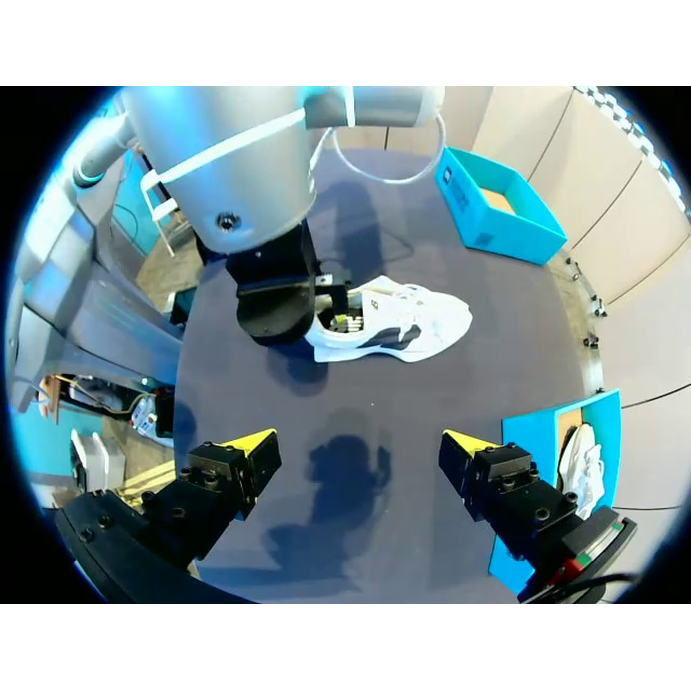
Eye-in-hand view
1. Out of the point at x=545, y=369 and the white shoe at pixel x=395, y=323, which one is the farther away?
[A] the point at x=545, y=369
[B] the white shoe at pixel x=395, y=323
[A] the point at x=545, y=369
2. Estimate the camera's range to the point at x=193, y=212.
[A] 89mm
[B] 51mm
[A] 89mm
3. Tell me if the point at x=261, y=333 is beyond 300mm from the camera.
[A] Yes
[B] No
[B] No
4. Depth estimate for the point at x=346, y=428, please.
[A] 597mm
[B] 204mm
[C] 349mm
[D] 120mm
[C] 349mm
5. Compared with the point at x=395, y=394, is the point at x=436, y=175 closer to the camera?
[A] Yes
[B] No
[B] No
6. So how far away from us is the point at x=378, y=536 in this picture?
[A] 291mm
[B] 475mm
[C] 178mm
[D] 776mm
[A] 291mm
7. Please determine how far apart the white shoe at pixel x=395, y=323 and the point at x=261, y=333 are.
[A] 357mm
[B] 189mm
[B] 189mm
